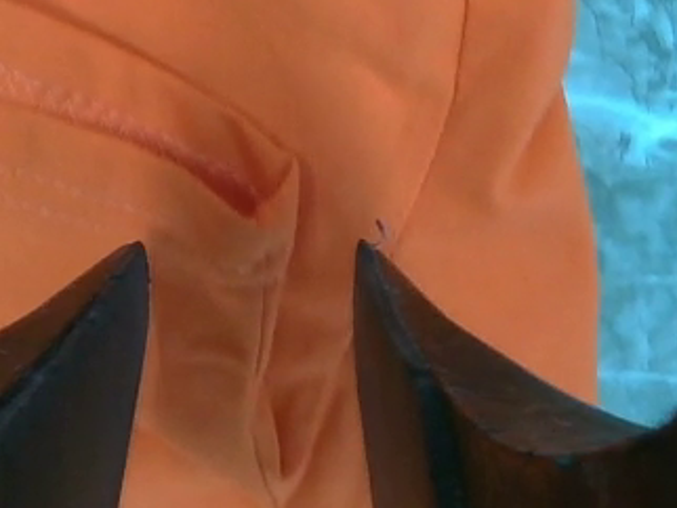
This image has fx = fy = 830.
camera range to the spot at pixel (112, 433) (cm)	11.6
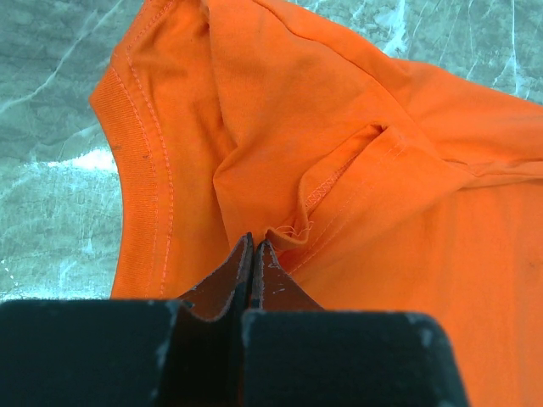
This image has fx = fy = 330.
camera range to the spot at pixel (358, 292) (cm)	22.9
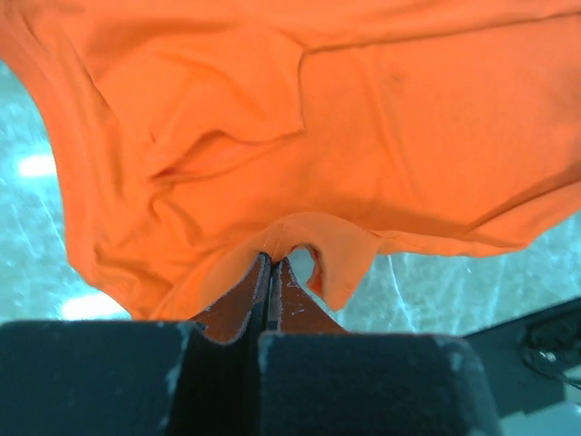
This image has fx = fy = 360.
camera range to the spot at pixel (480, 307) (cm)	40.8
